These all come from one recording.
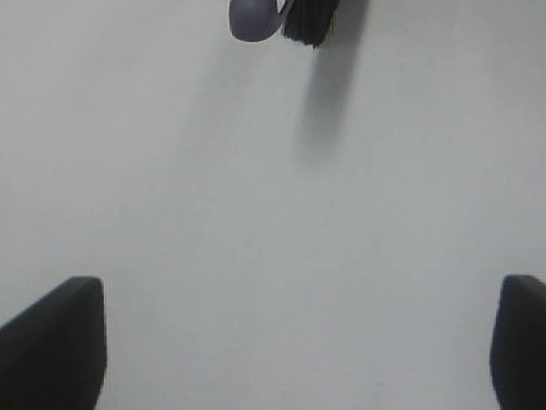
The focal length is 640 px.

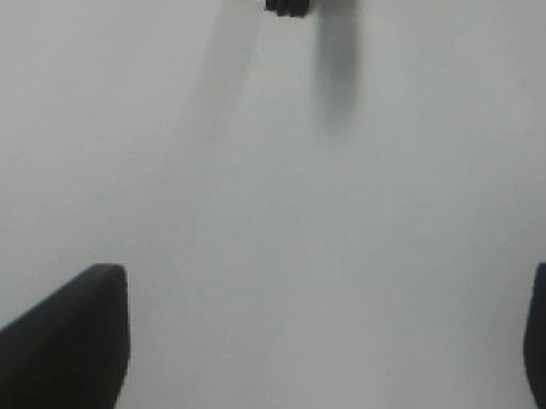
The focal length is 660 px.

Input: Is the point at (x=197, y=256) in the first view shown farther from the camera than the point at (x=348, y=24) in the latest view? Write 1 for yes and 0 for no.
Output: 0
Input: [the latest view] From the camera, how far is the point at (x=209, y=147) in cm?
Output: 42.6
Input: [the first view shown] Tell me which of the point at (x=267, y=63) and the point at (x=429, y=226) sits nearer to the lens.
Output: point at (x=429, y=226)
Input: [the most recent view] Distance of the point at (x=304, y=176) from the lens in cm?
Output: 41.1
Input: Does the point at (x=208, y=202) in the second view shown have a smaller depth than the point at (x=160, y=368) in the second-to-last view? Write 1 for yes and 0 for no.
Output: 0
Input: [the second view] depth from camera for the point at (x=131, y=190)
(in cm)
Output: 41.0
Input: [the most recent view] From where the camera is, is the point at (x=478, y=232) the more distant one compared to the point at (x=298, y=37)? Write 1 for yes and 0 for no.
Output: 0
